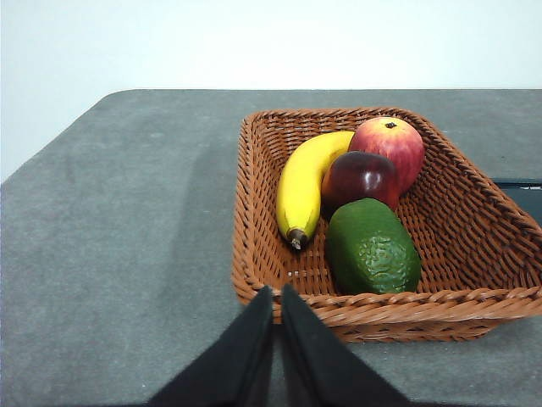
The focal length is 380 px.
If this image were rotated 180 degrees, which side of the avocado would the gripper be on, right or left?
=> Right
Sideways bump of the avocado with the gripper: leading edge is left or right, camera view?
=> Right
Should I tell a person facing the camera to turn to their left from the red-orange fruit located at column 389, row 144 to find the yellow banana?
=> No
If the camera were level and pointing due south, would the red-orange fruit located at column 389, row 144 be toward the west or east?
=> West
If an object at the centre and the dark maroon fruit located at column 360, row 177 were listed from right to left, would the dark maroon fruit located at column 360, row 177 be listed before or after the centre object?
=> Before
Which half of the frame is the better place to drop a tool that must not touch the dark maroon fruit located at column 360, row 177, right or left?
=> Left
